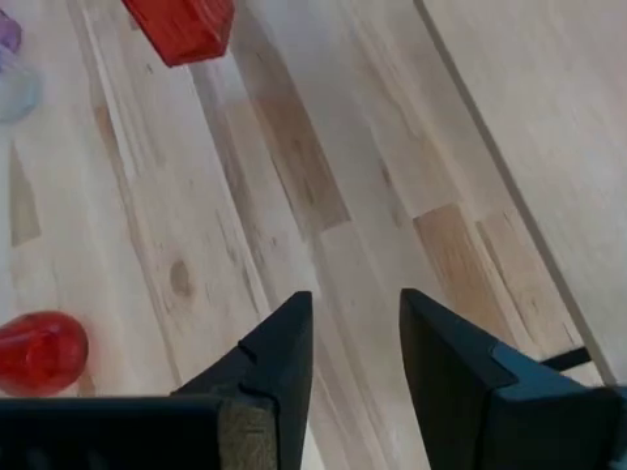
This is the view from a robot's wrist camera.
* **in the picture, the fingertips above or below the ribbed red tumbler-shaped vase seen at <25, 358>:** above
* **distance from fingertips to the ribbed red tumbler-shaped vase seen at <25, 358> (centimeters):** 30.8
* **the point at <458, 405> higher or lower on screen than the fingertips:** lower
